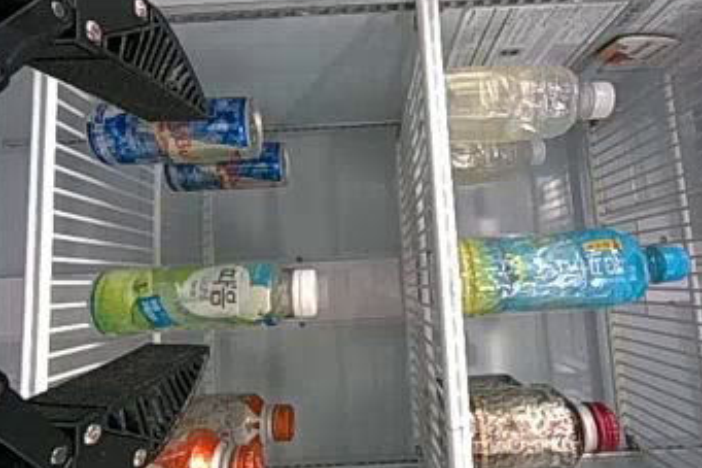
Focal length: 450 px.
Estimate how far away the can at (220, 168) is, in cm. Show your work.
Actual span ≈ 13.5 cm
Opposite edges: (165, 173), (286, 163)
Span in the image = sqrt((286 - 165)^2 + (173 - 163)^2) = 121 px
Depth = focal length * actual span / span in the image = 450 * 13.5 / 121 = 50.2 cm
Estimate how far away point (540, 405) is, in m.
0.35
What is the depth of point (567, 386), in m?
0.64
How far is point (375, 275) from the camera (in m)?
0.64
